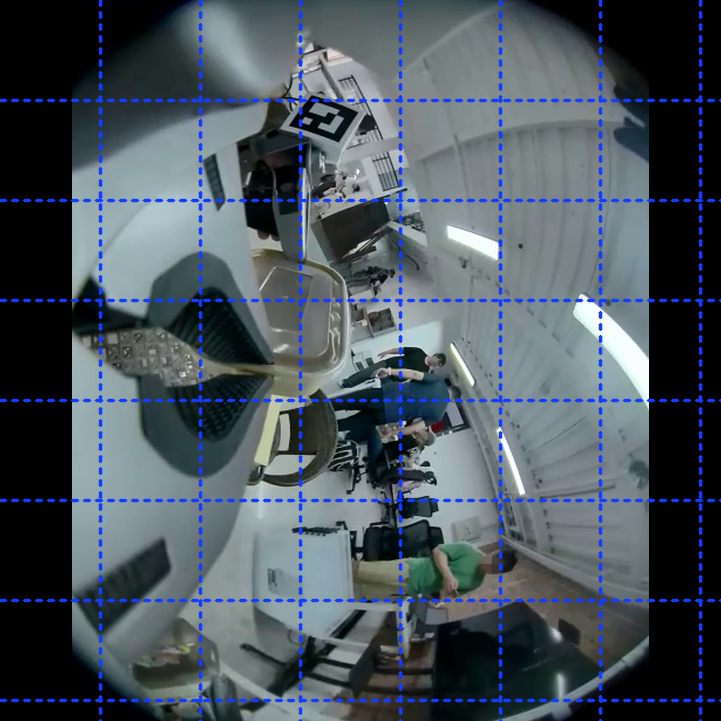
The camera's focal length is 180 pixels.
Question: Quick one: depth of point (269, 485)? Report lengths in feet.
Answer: Approximately 3.4 feet.

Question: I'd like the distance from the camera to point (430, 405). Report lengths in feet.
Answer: 5.0 feet, roughly.

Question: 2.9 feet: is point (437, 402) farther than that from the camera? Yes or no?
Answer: Yes.

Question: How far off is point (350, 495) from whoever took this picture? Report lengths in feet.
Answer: I'd say 6.8 feet.

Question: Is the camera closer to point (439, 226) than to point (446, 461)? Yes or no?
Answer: Yes.

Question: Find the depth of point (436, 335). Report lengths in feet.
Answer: Estimated at 13.8 feet.

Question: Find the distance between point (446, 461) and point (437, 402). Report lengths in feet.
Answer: It comes to 11.7 feet.

